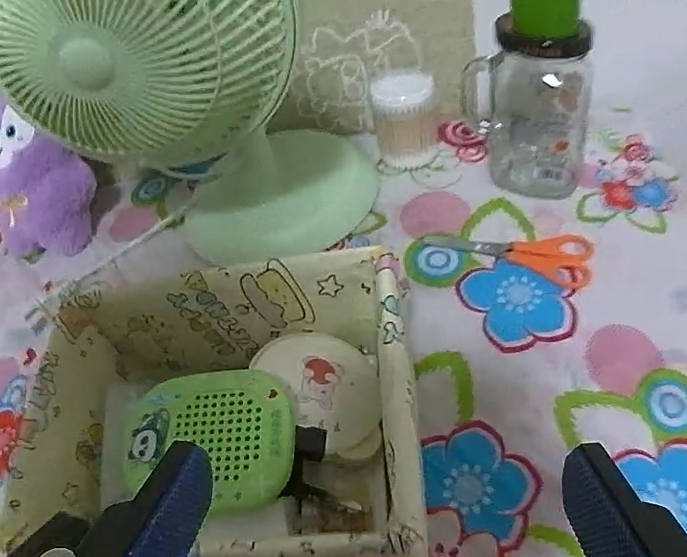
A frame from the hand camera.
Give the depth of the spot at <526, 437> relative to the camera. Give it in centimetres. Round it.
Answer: 29
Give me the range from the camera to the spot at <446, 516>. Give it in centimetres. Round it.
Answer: 27
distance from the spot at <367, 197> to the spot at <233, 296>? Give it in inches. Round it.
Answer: 7
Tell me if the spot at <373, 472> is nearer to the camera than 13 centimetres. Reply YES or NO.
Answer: NO
